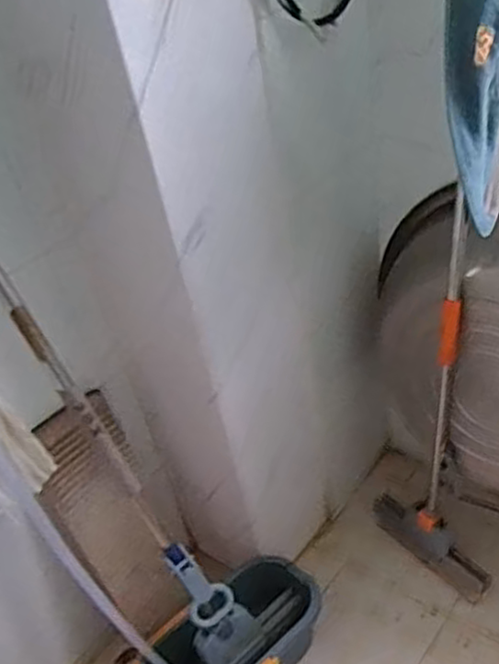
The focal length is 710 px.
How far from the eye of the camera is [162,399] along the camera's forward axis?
1555 mm

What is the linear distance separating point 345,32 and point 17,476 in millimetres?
966

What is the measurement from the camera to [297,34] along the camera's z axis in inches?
49.43

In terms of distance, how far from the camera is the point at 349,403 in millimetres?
1797

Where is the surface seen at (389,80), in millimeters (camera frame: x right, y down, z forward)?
(284, -488, 1449)

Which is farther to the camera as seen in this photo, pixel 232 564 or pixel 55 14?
pixel 232 564

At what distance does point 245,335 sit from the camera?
1414 mm

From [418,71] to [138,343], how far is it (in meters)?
0.774

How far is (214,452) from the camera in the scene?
1.580 m

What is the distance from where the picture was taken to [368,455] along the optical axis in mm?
2005

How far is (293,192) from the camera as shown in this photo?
1.388 m

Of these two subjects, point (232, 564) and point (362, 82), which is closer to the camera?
point (362, 82)

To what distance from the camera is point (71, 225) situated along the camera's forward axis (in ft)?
4.380

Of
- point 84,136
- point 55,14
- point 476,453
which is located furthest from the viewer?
point 476,453

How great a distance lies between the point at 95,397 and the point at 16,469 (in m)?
0.249

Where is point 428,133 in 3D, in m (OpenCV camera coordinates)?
(0.381, -0.407, 1.503)

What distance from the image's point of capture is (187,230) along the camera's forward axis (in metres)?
1.214

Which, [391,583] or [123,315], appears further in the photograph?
[391,583]

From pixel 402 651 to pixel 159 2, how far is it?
1.380 meters

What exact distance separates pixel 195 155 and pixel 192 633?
99.1 centimetres

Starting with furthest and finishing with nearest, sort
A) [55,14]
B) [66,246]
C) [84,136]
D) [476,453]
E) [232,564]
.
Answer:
[232,564] > [476,453] > [66,246] > [84,136] > [55,14]

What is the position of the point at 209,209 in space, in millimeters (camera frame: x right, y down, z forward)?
(-56, -193, 1236)

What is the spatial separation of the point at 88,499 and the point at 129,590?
0.820ft
